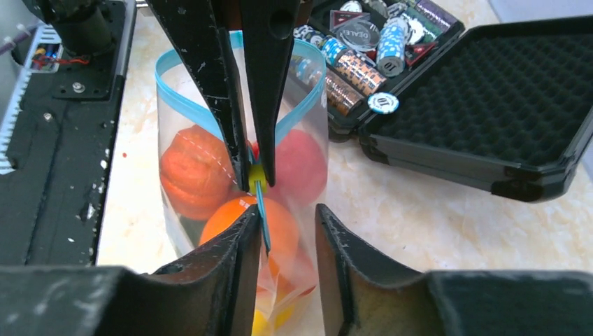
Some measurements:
The remaining forward travel before the fingers are even with the case at <489, 129> is 16.8 cm.
To center on the orange fruit at <196, 168>, the arm must translate left.
The side of the gripper that the case at <489, 129> is on is the right.
Along the gripper's pointing direction, the orange fruit at <196, 168> lies ahead of the fingertips by 4.1 cm.
